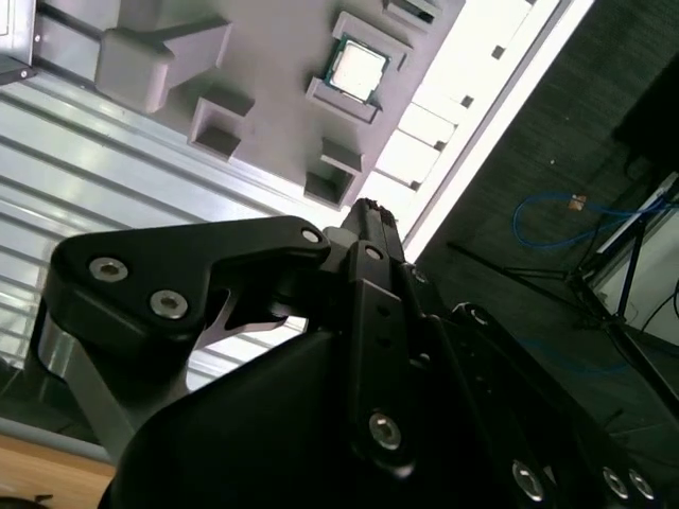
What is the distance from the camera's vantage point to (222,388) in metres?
0.067

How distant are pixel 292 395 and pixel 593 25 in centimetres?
128.5

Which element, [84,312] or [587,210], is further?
[587,210]

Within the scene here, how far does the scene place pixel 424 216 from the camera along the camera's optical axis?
384 mm

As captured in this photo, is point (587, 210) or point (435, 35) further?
point (587, 210)

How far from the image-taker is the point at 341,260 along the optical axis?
0.405 ft

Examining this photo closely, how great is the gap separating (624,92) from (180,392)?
4.487 ft

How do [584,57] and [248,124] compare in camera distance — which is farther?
[584,57]

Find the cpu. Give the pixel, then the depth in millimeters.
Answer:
(355,69), 300 millimeters

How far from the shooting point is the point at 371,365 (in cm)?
7.7

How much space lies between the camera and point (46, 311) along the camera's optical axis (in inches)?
2.98

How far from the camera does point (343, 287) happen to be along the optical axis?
0.356 feet

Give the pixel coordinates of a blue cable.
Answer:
[561,211]

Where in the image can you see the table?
[106, 138]

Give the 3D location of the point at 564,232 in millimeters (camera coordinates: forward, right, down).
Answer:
(1330, 722, -62)

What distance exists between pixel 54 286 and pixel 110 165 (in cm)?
34.2

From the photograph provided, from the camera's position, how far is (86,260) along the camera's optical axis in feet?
0.244

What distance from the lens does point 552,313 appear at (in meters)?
1.477

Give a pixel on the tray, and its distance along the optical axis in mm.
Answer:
[265, 63], 312 mm

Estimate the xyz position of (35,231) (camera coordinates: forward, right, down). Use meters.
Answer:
(0.405, -0.295, -0.020)

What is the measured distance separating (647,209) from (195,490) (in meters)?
1.226
